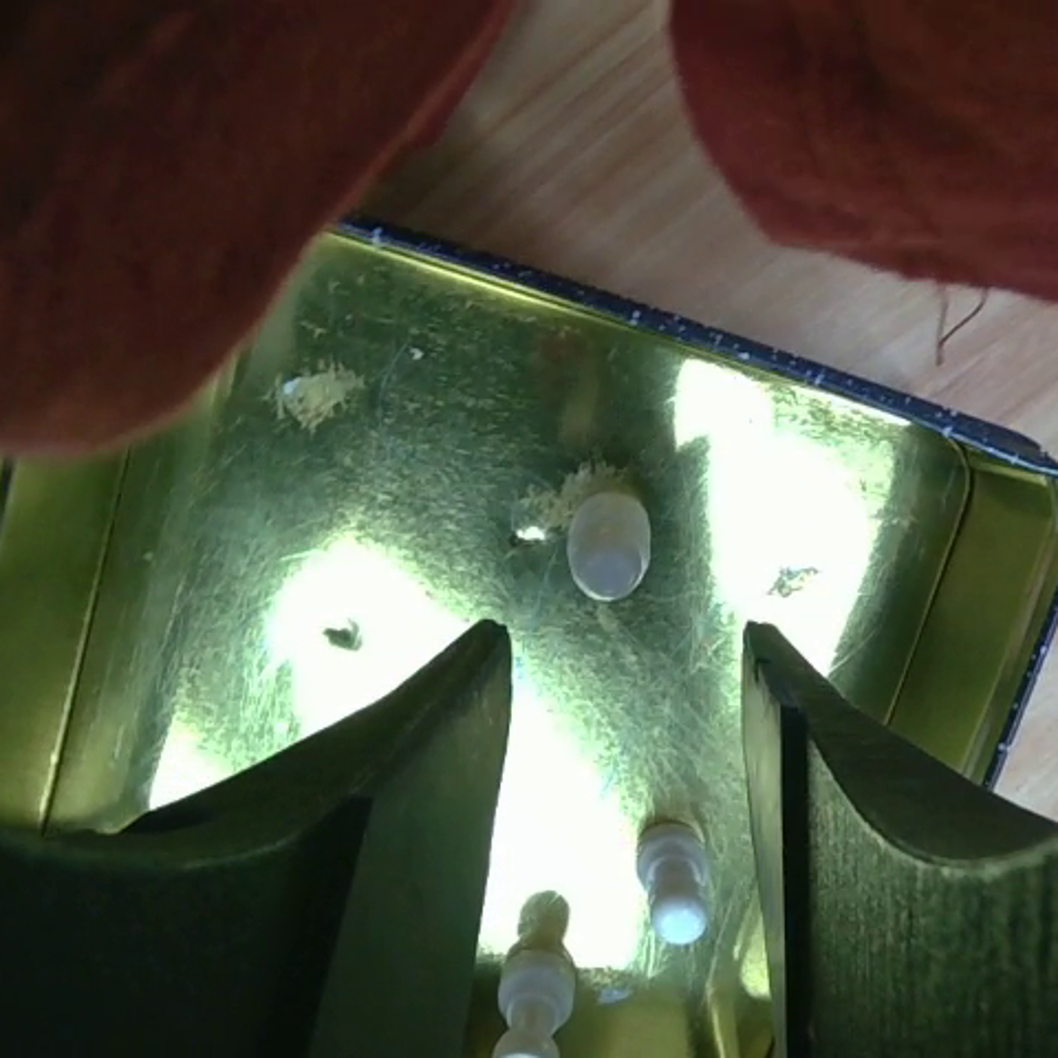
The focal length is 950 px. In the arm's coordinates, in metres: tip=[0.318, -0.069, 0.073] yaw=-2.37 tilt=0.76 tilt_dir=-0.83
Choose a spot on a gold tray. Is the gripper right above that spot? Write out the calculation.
Gold tray: at (208, 585)
Spot straight below the gripper: (630, 589)
Offset right in the image ≈ -0.088 m
Offset up in the image ≈ 0.001 m
Image right, in the arm's axes = (cos(yaw), sin(yaw)) = (cos(-2.37), sin(-2.37)) = (-0.717, -0.697)
Image up, in the arm's axes = (-sin(yaw), cos(yaw)) = (0.697, -0.717)
Move = offset right · image right + offset up · image up = -0.088 · (-0.717, -0.697) + 0.001 · (0.697, -0.717) = (0.064, 0.061) m
New position = tip + move = (0.318, -0.069) + (0.064, 0.061) = (0.382, -0.008) m
Distance to move = √(0.064² + 0.061²) = 0.088 m
Lined up (within 0.02 m)? 0.088 ≥ 0.02, so no
